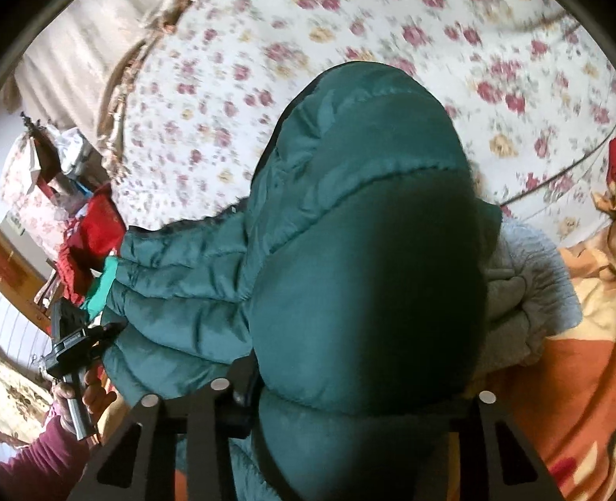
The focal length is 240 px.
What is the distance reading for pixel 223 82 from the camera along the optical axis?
0.278 meters

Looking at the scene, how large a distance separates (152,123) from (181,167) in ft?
0.496

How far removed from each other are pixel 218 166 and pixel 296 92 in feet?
0.549

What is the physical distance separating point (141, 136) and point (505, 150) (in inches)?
25.89

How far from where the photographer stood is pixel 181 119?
1.134ft

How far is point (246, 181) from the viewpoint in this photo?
1.056 ft

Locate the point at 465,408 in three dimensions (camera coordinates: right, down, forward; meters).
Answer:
(0.052, 0.050, 0.055)

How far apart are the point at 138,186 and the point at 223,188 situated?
1.449ft

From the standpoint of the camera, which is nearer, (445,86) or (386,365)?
(386,365)

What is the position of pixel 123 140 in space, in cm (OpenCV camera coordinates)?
(-50.1, -31.6, 47.7)

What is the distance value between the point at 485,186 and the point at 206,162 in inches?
14.97

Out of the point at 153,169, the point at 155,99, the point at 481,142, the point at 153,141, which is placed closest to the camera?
the point at 481,142

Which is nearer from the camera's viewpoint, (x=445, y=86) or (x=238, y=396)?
(x=238, y=396)

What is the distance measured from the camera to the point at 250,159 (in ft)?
1.006

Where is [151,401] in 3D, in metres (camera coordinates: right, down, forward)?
(-0.053, 0.048, 0.057)

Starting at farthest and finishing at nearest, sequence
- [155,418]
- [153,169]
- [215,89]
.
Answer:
[153,169] > [215,89] > [155,418]

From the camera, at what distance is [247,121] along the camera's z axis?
0.289m

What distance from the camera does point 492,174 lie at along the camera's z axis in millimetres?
163

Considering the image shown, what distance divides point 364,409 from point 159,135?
0.555 m

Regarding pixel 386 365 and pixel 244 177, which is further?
pixel 244 177

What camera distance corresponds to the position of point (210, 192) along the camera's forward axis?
371mm

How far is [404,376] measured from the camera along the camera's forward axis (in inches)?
2.17

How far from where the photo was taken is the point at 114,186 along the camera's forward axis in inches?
26.19
